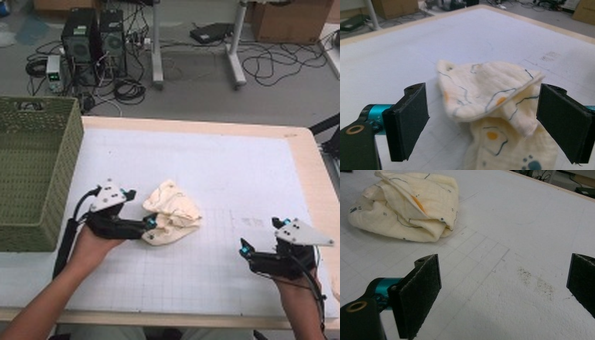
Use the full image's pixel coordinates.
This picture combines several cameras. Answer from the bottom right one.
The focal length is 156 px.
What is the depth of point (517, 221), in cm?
27.1
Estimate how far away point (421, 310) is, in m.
0.074
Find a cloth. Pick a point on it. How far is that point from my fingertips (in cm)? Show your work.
Where the fingertips would meet: at (499, 264), depth ≈ 11.2 cm
Cloth: at (407, 205), depth ≈ 18.9 cm
Ahead = object depth − fingertip depth = 18.9 − 11.2 = 7.7 cm
Right of the fingertips ≈ -10.6 cm
Down from the fingertips ≈ -6.8 cm
Straight-line distance = √(ahead² + right² + down²) = √(7.7² + (-10.6)² + (-6.8)²) = 14.8 cm
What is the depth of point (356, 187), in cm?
29.4
